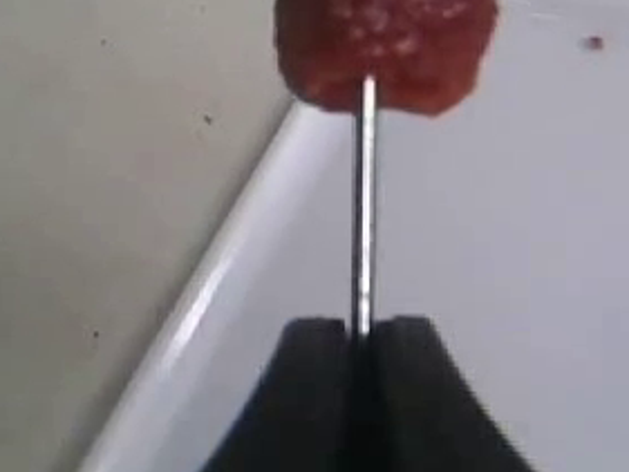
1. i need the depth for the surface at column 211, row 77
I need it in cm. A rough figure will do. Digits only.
43
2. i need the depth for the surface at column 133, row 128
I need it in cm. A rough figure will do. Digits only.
44
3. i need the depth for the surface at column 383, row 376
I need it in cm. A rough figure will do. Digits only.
10
